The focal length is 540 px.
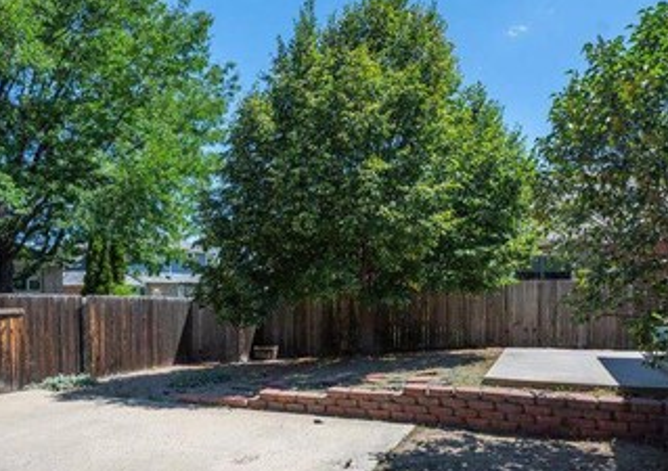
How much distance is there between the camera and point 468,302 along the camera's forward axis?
12.4m

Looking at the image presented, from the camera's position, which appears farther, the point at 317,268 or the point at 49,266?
the point at 49,266

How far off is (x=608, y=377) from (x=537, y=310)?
225 inches

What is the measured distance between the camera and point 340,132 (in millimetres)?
9480

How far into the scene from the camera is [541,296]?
1227 centimetres

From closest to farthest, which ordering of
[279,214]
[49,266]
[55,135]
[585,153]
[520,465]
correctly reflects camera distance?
1. [520,465]
2. [585,153]
3. [279,214]
4. [55,135]
5. [49,266]

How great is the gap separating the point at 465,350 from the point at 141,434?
24.2ft

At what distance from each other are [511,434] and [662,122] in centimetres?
311

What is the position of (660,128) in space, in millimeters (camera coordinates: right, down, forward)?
(2702, -832, 5006)

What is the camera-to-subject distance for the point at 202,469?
4.25 metres

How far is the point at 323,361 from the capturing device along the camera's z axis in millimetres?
10611

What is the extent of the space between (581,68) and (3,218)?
11.8 meters

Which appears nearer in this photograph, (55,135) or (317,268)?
(317,268)

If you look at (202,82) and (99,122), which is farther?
(202,82)

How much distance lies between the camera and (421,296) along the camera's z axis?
12.2 meters

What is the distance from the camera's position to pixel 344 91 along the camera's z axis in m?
9.91

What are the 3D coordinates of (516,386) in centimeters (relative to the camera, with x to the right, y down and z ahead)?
(210, 180, 631)

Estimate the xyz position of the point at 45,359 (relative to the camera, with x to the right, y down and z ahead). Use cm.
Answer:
(-524, 224, 904)

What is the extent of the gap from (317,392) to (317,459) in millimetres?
2055

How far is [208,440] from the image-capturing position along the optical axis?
17.0 ft

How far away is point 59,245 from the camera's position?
1470 cm

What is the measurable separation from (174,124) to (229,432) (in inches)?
413

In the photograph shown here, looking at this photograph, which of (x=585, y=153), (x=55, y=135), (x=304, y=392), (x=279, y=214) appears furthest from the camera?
(x=55, y=135)
